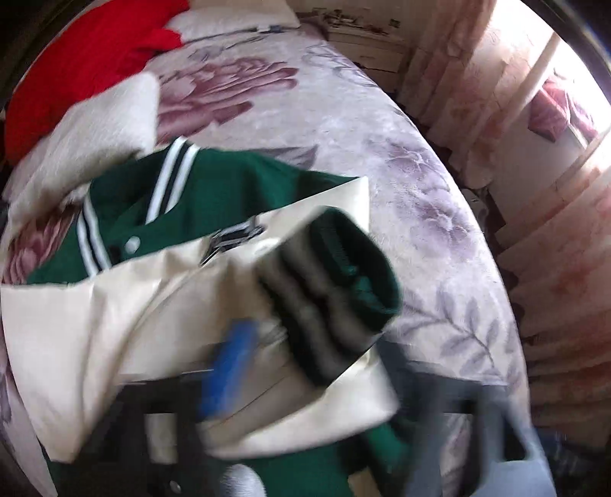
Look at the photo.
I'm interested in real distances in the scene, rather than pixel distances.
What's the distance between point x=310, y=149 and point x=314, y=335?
25.7 cm
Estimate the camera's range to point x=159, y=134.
31.9 cm
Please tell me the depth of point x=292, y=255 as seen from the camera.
10.6 cm
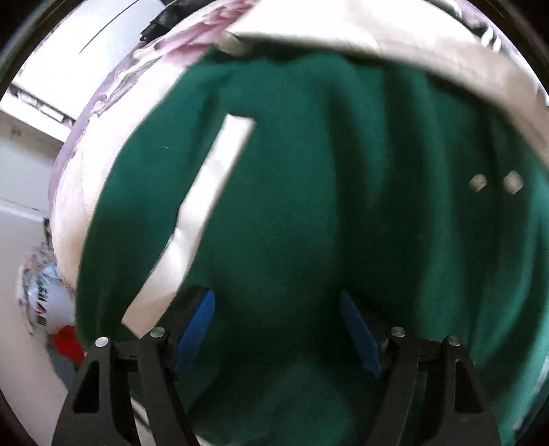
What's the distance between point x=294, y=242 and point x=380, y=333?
6.8 cm
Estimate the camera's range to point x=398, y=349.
6.0 cm
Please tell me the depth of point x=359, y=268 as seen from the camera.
10.9 cm
